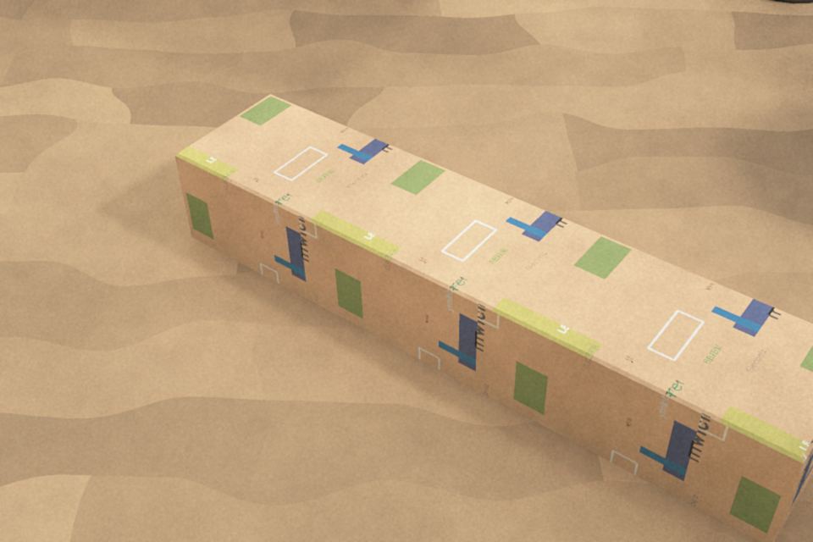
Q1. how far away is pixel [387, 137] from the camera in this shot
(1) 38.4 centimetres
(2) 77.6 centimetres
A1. (1)

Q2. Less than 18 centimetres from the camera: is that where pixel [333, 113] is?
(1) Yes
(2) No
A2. (2)

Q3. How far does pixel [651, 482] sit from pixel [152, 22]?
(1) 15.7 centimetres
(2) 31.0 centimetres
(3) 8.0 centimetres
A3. (2)

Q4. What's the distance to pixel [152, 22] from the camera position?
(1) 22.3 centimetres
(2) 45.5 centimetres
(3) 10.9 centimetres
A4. (2)

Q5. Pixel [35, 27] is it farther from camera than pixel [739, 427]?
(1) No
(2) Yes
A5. (2)

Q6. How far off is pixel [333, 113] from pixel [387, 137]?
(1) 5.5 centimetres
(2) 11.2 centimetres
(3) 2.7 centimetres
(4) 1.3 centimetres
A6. (3)

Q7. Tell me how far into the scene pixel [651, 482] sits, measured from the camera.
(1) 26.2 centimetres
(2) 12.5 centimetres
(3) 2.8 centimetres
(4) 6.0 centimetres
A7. (1)

